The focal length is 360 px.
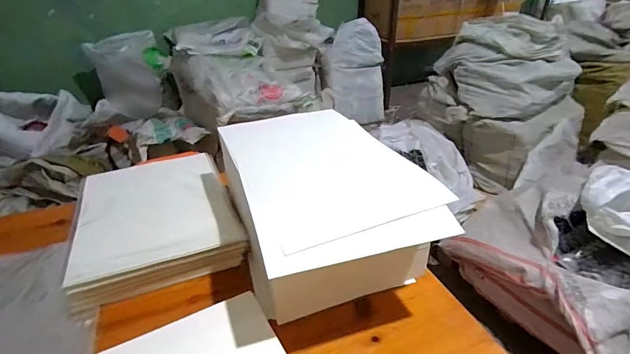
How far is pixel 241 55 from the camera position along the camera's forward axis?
214.6cm

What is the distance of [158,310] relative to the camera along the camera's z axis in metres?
0.56

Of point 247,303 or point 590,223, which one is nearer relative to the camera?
point 247,303

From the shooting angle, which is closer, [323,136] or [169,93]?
[323,136]

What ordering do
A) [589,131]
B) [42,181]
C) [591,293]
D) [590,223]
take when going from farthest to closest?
1. [589,131]
2. [42,181]
3. [590,223]
4. [591,293]

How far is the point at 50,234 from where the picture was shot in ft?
2.84

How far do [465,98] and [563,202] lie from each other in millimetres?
781

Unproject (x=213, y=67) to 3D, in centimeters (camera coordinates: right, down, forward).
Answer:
(-53.3, -57.6, 191.2)

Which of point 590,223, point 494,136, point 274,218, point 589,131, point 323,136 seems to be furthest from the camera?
point 589,131

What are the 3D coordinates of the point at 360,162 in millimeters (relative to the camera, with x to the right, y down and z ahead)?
(81, -26, 645)

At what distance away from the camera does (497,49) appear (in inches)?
72.38

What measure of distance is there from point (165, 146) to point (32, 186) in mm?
573

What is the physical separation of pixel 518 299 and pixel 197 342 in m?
1.17

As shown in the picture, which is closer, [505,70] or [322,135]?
[322,135]

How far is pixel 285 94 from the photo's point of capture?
6.119 feet

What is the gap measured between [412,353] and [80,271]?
514mm

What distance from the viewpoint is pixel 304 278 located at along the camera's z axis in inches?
21.93

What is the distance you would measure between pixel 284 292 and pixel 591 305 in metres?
0.96

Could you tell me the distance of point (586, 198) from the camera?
1.22 m

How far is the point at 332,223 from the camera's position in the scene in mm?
493

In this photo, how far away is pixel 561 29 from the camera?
2.22 metres

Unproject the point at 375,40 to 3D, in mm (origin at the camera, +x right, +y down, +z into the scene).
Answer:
(438, -991, 2650)

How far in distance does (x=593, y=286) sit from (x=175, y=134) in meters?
1.71
